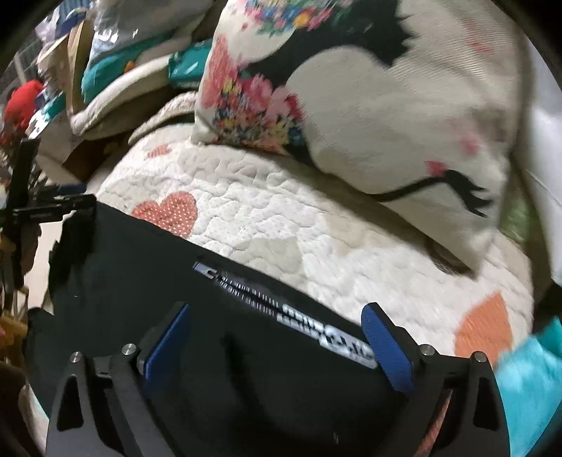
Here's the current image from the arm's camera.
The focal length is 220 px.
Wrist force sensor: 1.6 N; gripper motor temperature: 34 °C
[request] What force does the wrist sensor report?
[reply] 1.6 N
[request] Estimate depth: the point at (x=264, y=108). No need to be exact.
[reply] 16 cm.
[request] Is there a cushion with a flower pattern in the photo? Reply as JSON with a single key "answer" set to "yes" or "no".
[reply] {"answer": "yes"}
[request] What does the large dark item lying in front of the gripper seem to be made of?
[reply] It seems to be made of soft fabric.
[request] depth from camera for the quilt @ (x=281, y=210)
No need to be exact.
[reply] 20 cm.
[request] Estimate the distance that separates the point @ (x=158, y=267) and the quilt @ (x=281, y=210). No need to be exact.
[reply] 12 cm.
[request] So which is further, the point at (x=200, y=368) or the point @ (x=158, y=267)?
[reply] The point @ (x=158, y=267).
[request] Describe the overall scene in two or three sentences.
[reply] A dark piece of cloth with a shiny, light-coloured strip on it lies over a pale quilted cover with heart shapes. A cream cushion with a floral and dark animal-like design rests behind it, and more cushions and bags are piled in the background. Black gripper parts with blue pads reach in from the bottom, and another dark mechanical device is at the left edge.
